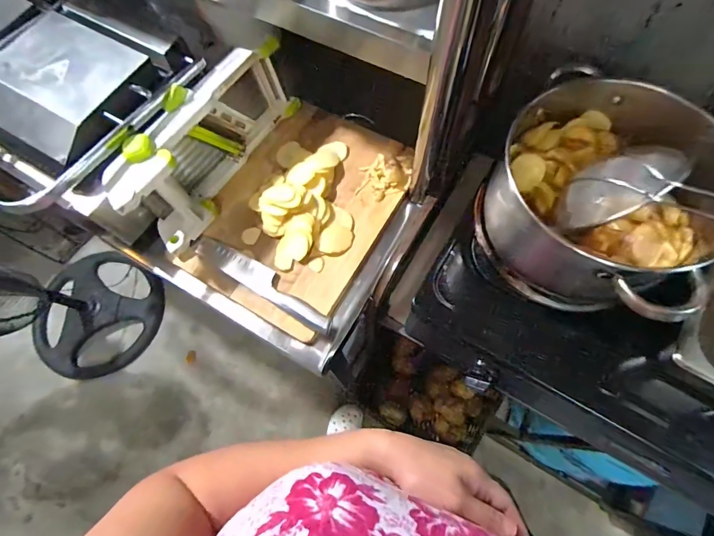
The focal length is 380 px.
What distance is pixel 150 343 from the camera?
55.36 inches

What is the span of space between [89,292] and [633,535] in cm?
191.2

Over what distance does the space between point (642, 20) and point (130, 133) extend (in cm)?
75.1

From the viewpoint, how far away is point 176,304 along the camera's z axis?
1.425 meters

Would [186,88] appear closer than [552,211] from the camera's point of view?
No

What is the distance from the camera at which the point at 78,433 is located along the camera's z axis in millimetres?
1329

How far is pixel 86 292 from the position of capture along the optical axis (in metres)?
1.365

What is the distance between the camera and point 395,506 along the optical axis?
10.70 inches

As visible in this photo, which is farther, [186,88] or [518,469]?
[518,469]

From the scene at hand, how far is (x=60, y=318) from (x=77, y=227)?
0.397m

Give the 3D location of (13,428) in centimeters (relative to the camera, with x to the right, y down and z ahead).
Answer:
(-120.6, 56.2, 133.5)

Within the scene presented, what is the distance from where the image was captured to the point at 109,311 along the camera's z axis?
1395 mm

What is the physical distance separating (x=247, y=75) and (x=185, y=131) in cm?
16.3

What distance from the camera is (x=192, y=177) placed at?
2.166ft

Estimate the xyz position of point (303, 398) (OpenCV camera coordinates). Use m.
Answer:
(-0.188, 0.459, 1.334)

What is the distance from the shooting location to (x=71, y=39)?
585 mm

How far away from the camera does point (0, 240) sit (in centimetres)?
119.8

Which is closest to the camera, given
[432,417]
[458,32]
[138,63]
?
[458,32]

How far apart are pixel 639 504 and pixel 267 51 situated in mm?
1475

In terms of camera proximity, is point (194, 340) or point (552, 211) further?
point (194, 340)

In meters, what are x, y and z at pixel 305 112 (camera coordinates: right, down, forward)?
(-0.099, -0.297, 0.727)

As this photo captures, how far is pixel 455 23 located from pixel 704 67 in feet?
1.430

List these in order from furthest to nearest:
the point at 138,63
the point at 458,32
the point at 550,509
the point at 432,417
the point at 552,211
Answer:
the point at 550,509, the point at 432,417, the point at 138,63, the point at 552,211, the point at 458,32
